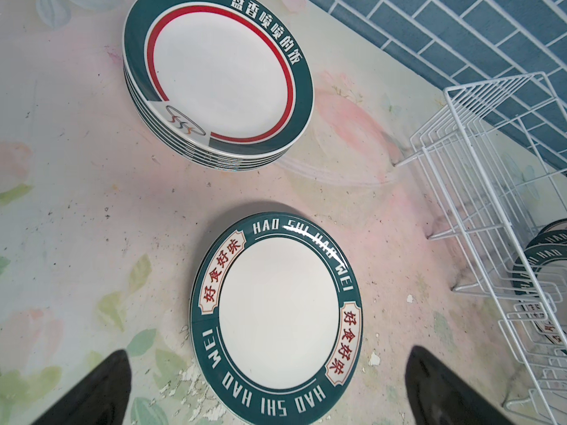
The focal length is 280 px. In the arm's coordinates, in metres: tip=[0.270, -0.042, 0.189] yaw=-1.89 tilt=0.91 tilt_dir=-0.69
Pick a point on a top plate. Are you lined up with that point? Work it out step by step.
Top plate: at (214, 59)
Spot straight below the gripper: (175, 330)
Error right in the image ≈ 0.009 m
Error up in the image ≈ 0.261 m
Image right, in the arm's axes = (cos(yaw), sin(yaw)) = (cos(-1.89), sin(-1.89)) = (-0.314, -0.949)
Image up, in the arm's axes = (-sin(yaw), cos(yaw)) = (0.949, -0.314)
Move = error right · image right + error up · image up = 0.009 · (-0.314, -0.949) + 0.261 · (0.949, -0.314) = (0.245, -0.090) m
Goal = tip + move = (0.270, -0.042) + (0.245, -0.090) = (0.515, -0.132) m
Length of the move = √(0.245² + (-0.090)²) = 0.261 m
Lined up (within 0.02 m)? 0.261 ≥ 0.02, so no
